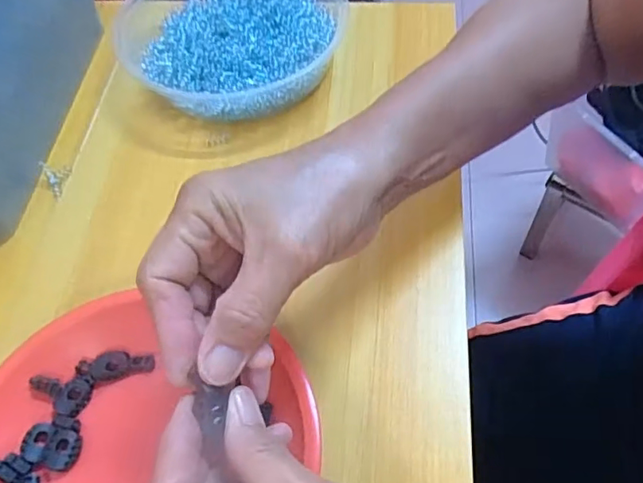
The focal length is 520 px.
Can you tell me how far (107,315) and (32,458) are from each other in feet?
0.288

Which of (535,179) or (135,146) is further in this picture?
(535,179)

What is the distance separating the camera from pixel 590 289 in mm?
523

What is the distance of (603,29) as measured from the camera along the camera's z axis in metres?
0.304

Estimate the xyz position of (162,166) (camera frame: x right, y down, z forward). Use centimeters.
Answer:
(-12.2, -5.7, 42.0)

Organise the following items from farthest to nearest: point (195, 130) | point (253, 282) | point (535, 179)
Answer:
point (535, 179)
point (195, 130)
point (253, 282)

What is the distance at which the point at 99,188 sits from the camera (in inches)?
16.37

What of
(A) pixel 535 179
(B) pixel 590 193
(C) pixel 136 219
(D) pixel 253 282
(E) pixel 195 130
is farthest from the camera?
(A) pixel 535 179

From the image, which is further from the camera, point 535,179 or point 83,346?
point 535,179

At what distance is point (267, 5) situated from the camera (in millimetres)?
471

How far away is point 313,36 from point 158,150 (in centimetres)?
15.4

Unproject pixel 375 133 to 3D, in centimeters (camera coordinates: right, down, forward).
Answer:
(2.5, -4.9, 24.5)

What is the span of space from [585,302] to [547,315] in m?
0.036

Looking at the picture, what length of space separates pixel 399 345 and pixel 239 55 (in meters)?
0.270

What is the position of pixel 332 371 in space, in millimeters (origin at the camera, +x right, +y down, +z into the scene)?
(7, 80, 315)

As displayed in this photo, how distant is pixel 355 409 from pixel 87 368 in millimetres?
164

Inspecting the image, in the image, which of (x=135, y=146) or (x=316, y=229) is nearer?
(x=316, y=229)

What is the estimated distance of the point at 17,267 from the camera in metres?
0.382

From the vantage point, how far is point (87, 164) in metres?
0.430

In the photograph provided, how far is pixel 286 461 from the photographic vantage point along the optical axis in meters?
0.200

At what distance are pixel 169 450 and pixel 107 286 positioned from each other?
0.198 metres

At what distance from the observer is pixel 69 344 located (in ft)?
1.058

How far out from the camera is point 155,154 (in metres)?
0.429
